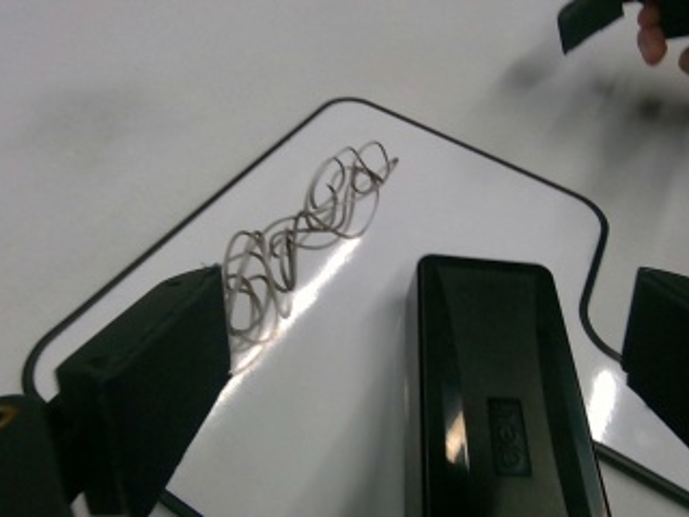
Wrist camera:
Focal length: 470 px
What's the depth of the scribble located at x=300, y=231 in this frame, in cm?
Depth: 20.2 centimeters.

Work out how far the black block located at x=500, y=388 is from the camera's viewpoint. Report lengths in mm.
131 millimeters.

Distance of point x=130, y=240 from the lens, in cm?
It's about 20.0 centimeters away.

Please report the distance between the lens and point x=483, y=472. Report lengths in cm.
Close to 11.7 centimeters.

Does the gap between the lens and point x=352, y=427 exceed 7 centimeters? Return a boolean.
true

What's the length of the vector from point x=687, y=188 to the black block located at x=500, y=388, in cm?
My estimate is 19.7 centimeters.

